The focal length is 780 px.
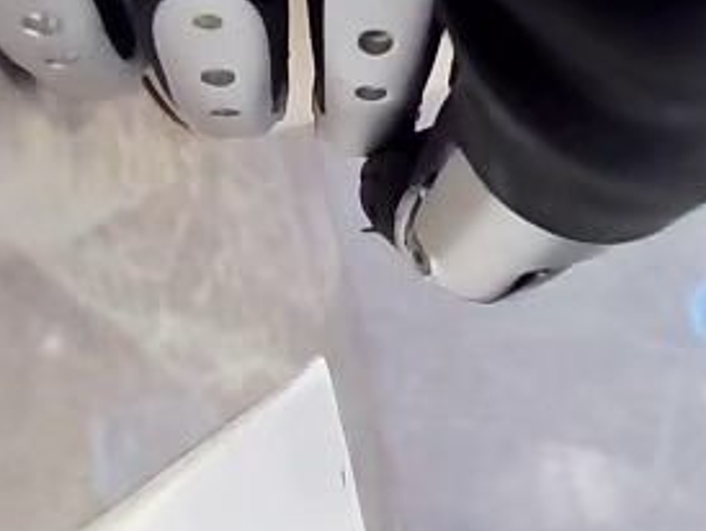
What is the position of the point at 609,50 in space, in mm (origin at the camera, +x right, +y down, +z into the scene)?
(16, -14, 47)

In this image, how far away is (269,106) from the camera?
113 millimetres

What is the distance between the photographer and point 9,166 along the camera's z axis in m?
0.084

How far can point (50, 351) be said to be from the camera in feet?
0.286

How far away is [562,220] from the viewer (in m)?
0.071

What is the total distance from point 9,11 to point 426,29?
48 millimetres

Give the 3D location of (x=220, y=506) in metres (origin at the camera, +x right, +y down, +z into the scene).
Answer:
(-0.023, 0.040, 0.137)

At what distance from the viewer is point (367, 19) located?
0.088 meters

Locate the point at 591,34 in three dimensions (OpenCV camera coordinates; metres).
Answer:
(0.015, -0.015, 0.048)

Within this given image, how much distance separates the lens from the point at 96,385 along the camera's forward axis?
0.098 metres

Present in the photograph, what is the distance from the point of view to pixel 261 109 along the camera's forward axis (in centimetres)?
11.3

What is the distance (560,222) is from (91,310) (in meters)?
0.060

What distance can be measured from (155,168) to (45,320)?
0.046 meters

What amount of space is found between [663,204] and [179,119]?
92 mm

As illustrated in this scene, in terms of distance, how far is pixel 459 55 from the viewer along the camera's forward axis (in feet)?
0.211

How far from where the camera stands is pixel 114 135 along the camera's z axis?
0.113 meters
